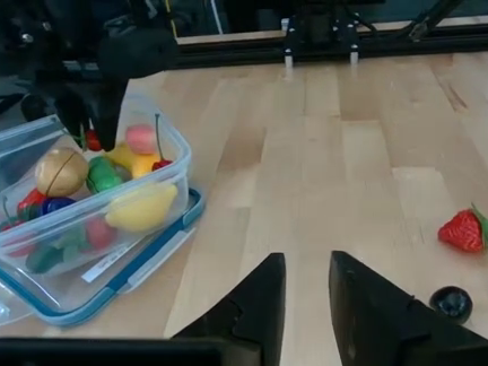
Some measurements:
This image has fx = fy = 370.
After giving the photo a quarter turn to the right, is the gripper below or above the red strawberry at <467, 231>? above
To push the red strawberry at <467, 231> off the nearer of the photo's left and right edges, which side of it do I poke, left or right? left
